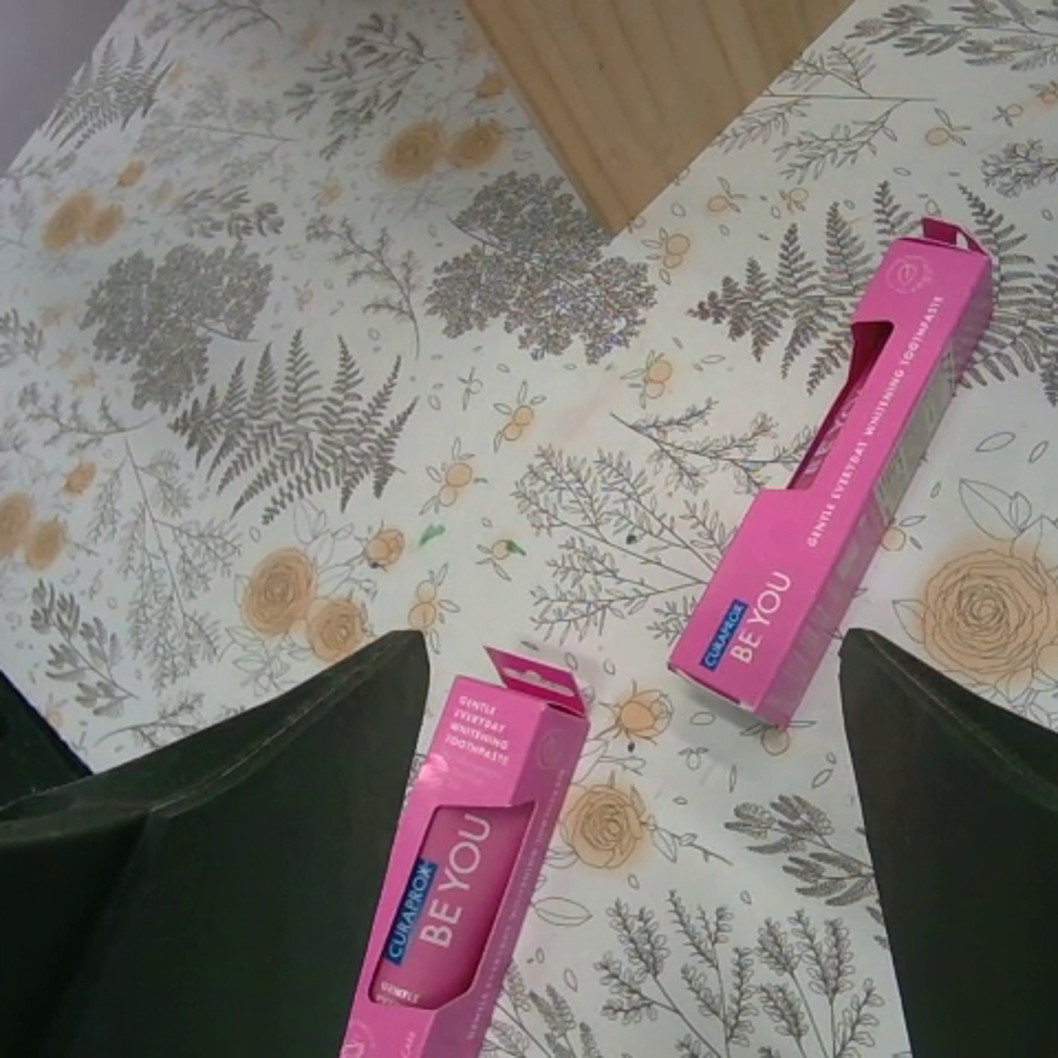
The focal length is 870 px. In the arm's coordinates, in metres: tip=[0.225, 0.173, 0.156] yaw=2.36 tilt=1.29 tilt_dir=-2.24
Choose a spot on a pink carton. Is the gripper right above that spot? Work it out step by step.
Pink carton: pixel (772, 607)
Spot straight below the gripper: (807, 763)
Gap right in the picture ≈ 0.001 m
Gap up in the picture ≈ 0.040 m
Picture right, in the arm's axes = (cos(yaw), sin(yaw)) = (cos(2.36), sin(2.36)) = (-0.710, 0.704)
Picture up, in the arm's axes = (-sin(yaw), cos(yaw)) = (-0.704, -0.710)
Move = gap right × picture right + gap up × picture up = 0.001 × (-0.710, 0.704) + 0.040 × (-0.704, -0.710) = (-0.029, -0.028) m
Target = tip + move = (0.225, 0.173) + (-0.029, -0.028) = (0.196, 0.145) m
Length of the move = √((-0.029)² + (-0.028)²) = 0.040 m
Lined up (within 0.02 m)? 0.040 ≥ 0.02, so no
